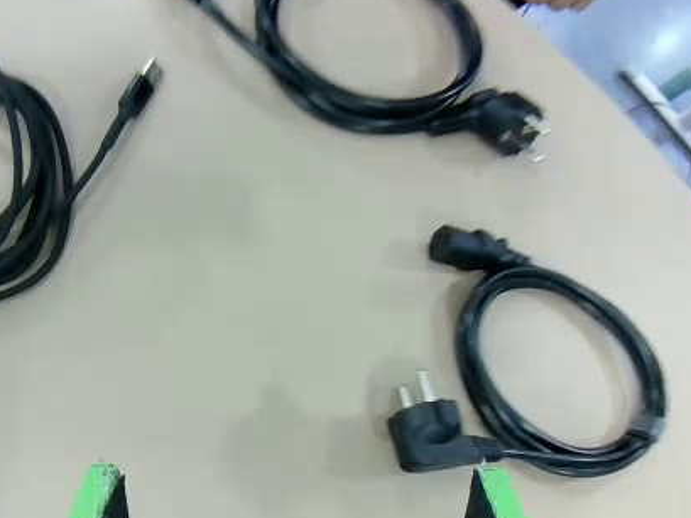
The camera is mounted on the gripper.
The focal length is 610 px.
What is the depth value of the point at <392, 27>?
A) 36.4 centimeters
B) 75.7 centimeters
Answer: A)
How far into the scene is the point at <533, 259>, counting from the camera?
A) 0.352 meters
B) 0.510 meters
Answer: A)
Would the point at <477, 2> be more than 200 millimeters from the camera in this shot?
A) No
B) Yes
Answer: B)
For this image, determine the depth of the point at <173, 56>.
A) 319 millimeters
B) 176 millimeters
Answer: A)
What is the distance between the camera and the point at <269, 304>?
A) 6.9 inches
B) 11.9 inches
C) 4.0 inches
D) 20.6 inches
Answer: B)
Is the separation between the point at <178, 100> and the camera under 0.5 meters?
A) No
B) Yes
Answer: B)
